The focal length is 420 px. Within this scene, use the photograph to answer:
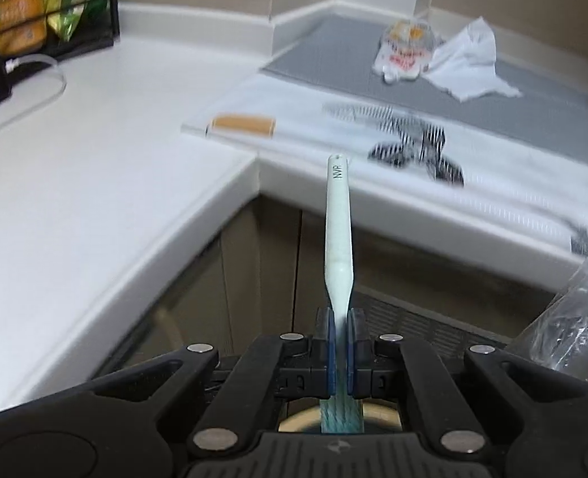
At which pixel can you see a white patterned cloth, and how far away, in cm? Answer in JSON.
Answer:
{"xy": [493, 178], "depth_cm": 32.6}

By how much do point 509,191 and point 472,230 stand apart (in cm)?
5.1

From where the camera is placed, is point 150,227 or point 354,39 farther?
point 354,39

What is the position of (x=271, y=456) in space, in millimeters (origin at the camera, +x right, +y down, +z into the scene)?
(-4, 33, 59)

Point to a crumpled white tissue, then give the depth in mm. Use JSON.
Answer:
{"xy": [471, 64], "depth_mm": 544}

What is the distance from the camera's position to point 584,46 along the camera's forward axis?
61.8cm

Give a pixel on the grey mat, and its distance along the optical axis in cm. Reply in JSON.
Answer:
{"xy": [550, 104], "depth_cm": 52.0}

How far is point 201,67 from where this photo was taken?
0.521 meters

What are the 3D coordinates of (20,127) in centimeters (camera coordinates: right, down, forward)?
(-32.0, -12.1, 39.9)

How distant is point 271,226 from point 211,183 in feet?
0.401

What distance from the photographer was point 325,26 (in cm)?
61.2

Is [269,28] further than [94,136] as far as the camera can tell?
Yes

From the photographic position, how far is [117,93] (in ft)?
1.508

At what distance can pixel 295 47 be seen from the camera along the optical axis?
548 mm

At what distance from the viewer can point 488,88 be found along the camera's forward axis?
516 mm

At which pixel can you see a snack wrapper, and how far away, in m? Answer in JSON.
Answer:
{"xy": [403, 50], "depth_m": 0.551}

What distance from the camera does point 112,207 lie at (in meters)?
0.304

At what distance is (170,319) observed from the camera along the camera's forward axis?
33.4 centimetres

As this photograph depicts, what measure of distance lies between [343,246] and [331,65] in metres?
0.426

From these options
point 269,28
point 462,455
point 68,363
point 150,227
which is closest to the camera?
point 462,455

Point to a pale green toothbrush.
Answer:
[338,229]

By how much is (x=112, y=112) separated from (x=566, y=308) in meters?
0.451
